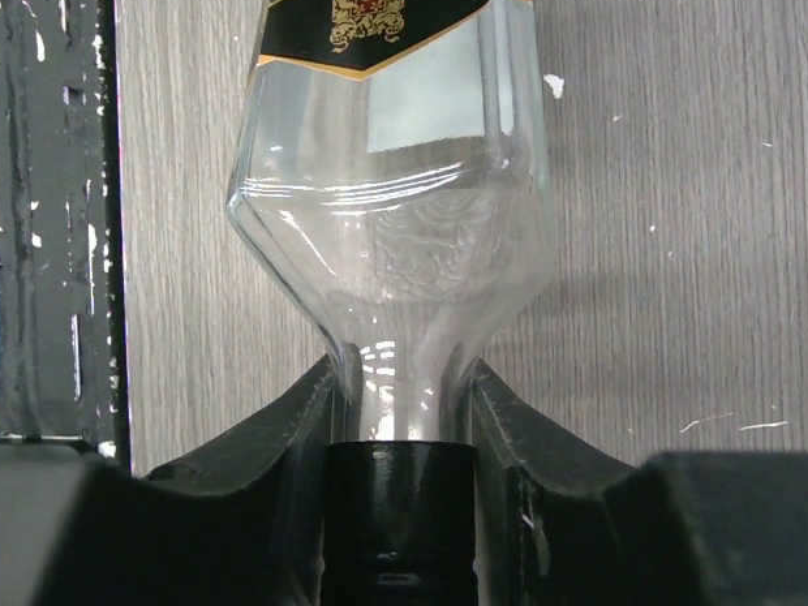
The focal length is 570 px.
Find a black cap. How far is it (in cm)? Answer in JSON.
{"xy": [400, 503], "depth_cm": 10.4}
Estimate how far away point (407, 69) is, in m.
0.11
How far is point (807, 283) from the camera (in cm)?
20.9
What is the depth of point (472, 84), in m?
0.11
